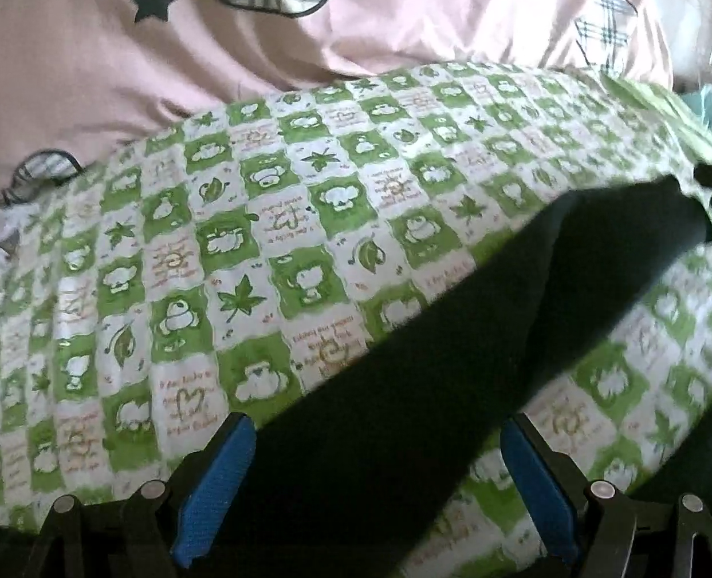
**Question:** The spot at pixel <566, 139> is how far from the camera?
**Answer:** 302 millimetres

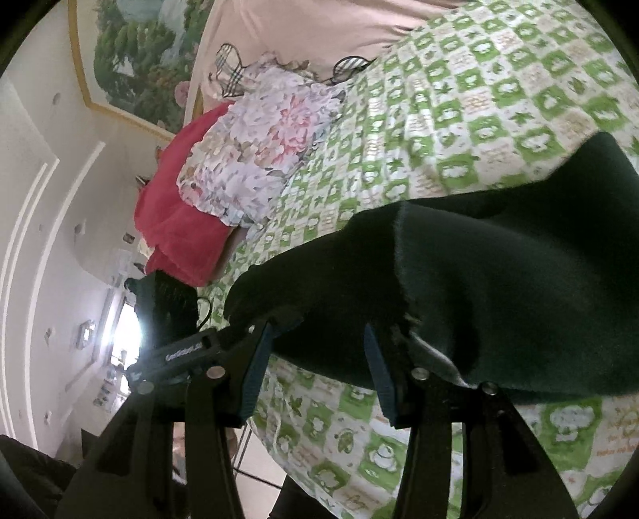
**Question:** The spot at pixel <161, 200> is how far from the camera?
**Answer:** 556 millimetres

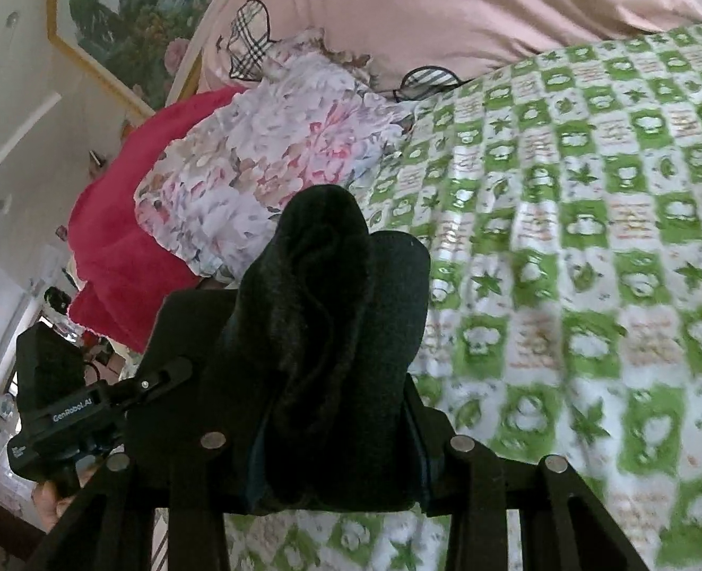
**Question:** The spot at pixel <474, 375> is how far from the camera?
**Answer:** 190 millimetres

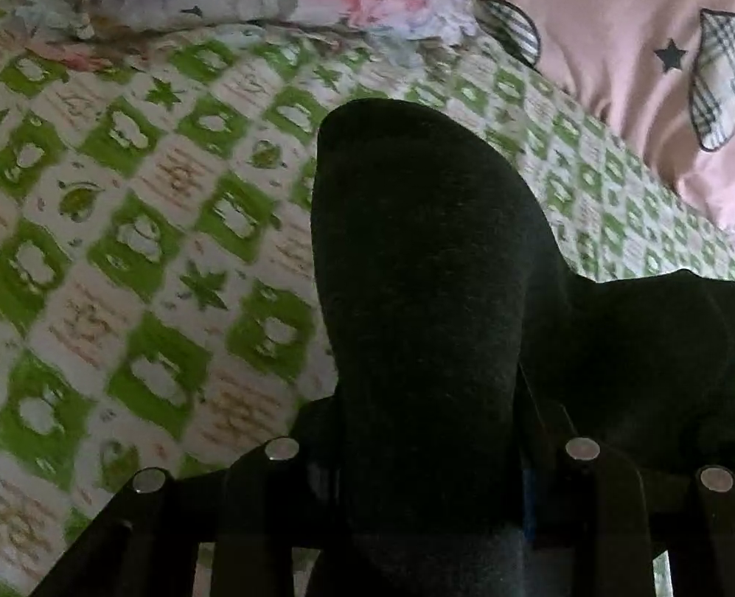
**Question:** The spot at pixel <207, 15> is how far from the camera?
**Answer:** 258 millimetres

